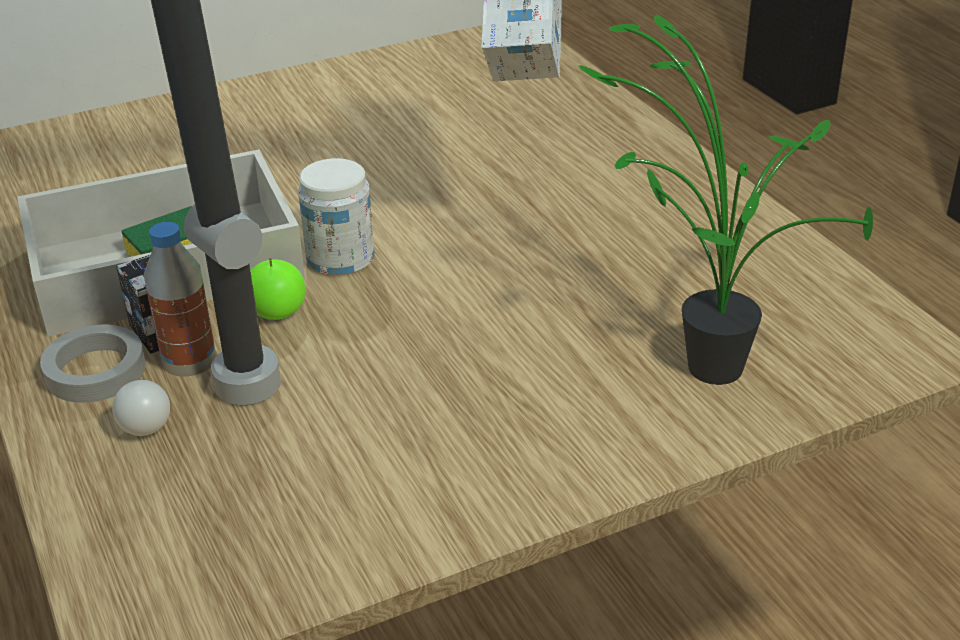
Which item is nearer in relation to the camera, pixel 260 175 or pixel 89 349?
pixel 89 349

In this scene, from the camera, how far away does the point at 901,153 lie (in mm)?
3349

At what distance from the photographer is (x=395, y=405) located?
1.34 m

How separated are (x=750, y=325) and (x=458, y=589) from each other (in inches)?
16.15

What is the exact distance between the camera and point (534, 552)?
1189mm

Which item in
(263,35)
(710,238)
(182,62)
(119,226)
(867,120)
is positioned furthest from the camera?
(867,120)

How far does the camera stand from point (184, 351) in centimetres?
137.2

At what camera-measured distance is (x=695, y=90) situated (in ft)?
4.01

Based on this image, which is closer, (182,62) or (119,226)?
(182,62)

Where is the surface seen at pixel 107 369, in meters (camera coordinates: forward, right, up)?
(1.405, -0.407, -0.054)

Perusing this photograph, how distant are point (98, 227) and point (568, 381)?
2.132ft

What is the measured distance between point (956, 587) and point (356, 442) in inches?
50.88

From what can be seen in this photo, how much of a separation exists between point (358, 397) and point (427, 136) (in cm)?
58.4

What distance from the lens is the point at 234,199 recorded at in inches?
48.42

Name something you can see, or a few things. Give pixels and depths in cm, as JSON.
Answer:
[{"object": "bottle", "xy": [178, 304], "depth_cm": 133.7}, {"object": "jar", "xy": [336, 216], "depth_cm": 148.9}]

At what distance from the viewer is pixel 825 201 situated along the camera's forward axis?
3.16 m

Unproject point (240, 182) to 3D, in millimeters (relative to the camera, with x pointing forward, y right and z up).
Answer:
(1654, -308, 177)

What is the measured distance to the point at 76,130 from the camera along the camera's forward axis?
186.5cm
